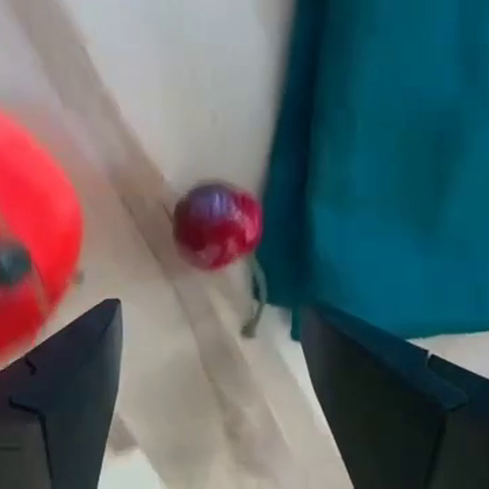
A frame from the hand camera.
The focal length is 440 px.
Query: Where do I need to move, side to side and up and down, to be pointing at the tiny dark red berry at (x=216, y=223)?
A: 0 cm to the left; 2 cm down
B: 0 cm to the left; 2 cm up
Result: B
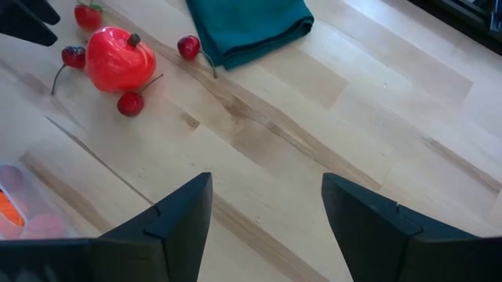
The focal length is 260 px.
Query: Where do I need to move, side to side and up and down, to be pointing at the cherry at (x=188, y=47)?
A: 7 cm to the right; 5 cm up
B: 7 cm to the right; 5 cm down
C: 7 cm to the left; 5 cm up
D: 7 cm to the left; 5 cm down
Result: C
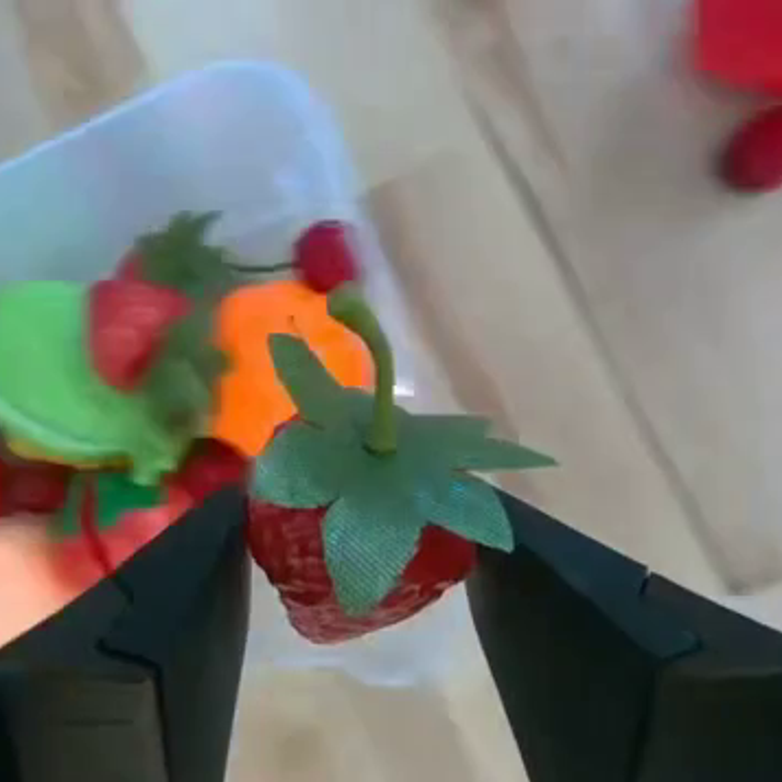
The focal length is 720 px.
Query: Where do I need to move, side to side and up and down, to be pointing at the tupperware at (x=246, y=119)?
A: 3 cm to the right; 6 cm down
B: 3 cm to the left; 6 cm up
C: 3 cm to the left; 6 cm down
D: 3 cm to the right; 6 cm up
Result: B
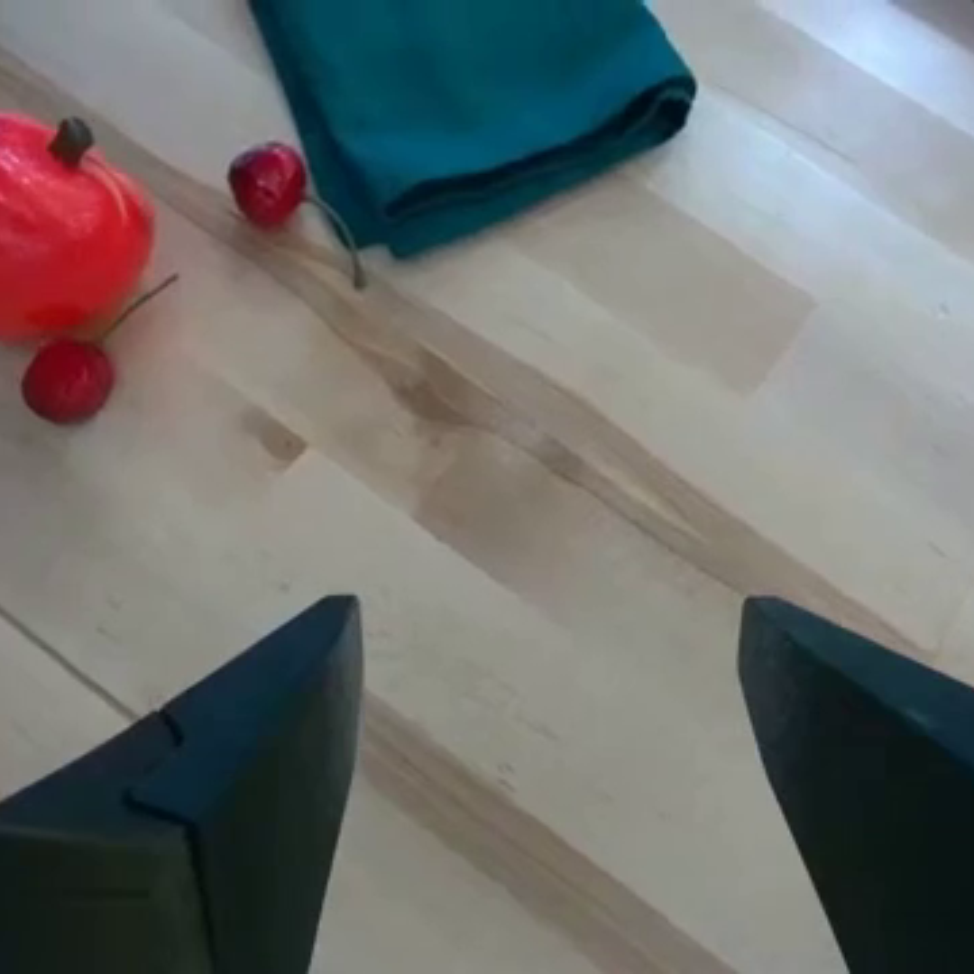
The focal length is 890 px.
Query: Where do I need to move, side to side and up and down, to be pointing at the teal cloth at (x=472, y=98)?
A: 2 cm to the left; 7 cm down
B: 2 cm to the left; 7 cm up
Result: B
